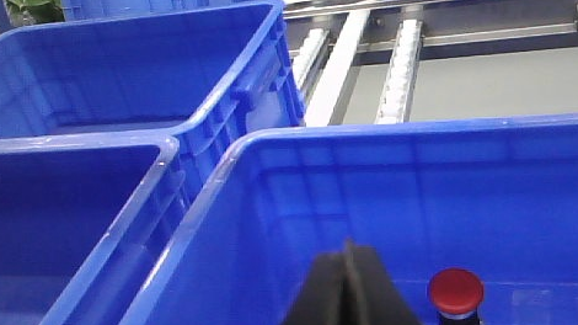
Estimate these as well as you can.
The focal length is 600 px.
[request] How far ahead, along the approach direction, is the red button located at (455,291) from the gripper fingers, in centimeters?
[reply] 26.3cm
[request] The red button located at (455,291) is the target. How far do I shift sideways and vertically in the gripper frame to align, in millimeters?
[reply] 81mm right, 185mm down
